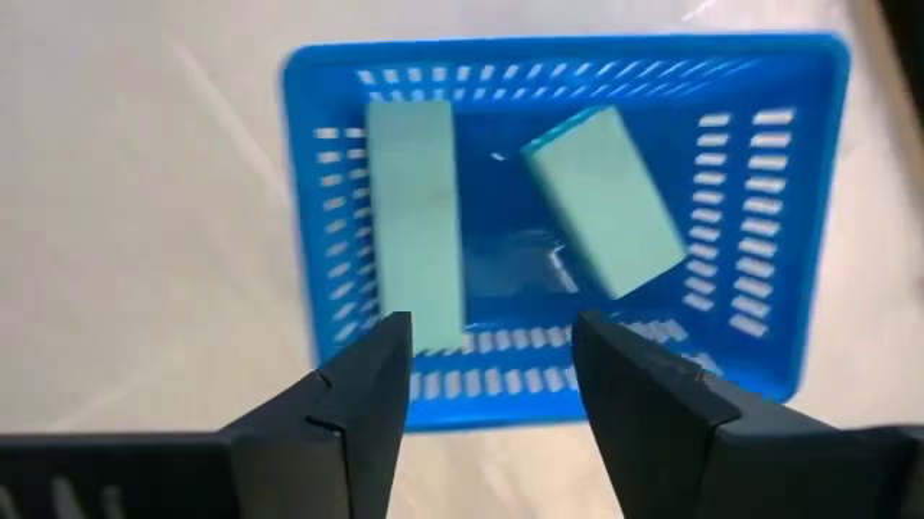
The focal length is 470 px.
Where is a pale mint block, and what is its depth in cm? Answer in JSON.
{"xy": [409, 127], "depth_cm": 15.5}
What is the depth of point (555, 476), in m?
0.227
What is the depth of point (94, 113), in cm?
17.8
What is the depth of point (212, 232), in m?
0.191
